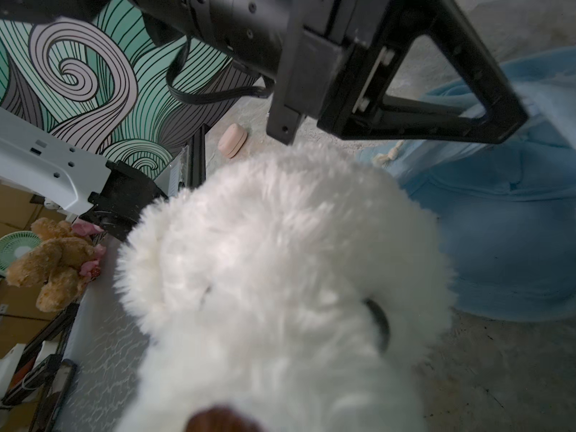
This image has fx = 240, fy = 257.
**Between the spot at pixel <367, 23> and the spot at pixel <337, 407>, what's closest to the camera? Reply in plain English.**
The spot at pixel <337, 407> is in front.

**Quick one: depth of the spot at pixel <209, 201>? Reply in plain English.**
It's about 76 millimeters away.

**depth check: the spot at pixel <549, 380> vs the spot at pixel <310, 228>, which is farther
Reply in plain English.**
That would be the spot at pixel <549, 380>.

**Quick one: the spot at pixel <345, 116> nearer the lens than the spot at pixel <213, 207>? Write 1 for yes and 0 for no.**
0

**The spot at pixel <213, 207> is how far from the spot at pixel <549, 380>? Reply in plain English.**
189 millimeters

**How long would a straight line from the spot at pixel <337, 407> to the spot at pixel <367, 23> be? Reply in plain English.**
Looks like 98 millimeters.

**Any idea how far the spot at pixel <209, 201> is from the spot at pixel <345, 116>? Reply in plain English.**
79 millimeters or so.

